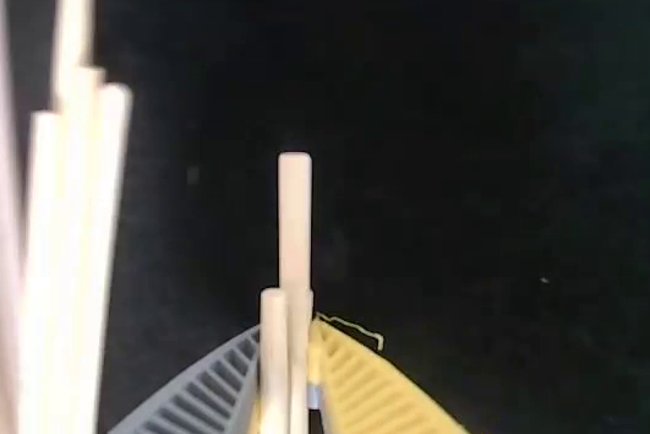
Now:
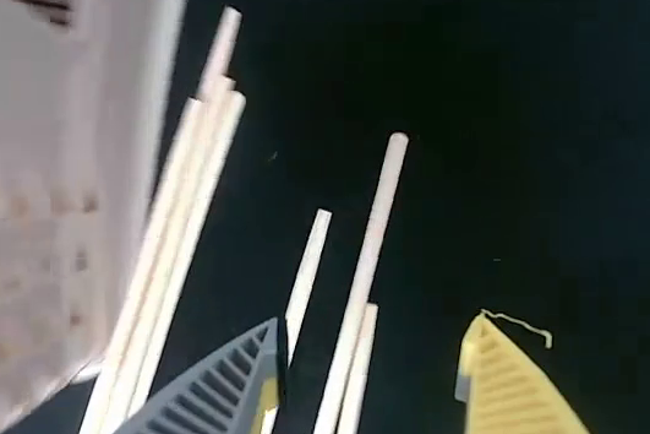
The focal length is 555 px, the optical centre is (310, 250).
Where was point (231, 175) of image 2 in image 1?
[126, 210]
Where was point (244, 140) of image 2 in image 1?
[133, 158]
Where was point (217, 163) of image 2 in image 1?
[102, 195]
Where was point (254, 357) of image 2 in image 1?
on the gripper
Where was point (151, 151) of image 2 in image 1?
[6, 188]
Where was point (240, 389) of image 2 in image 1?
on the gripper
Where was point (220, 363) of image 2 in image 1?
on the gripper
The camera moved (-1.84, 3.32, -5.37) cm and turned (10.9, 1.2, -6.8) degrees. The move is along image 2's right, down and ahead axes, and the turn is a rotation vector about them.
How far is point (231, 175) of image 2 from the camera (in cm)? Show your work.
Match in image 1: (126, 210)
Lens distortion: small
Corrected for the turn = (126, 210) rotated by (-10.9, -1.2, 6.8) degrees = (113, 293)
Parallax in x = 113 - 231 = -118 px
Pixels from centre = 113 - 310 = -197 px
Depth = (focal length * move right - pixels from centre * move ahead) / parallax = (555 * (-1.84) - (-197) * (-5.37)) / (-118) = (-1021.2 - 1057.89) / (-118) = -2079.09 / (-118) = 17.6 cm
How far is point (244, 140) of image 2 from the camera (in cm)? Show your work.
Match in image 1: (133, 158)
Lens distortion: small
Corrected for the turn = (133, 158) rotated by (-10.9, -1.2, 6.8) degrees = (129, 243)
Parallax in x = 129 - 244 = -115 px
Pixels from centre = 129 - 310 = -181 px
Depth = (focal length * move right - pixels from centre * move ahead) / parallax = (555 * (-1.84) - (-181) * (-5.37)) / (-115) = (-1021.2 - 971.97) / (-115) = -1993.17 / (-115) = 17.3 cm
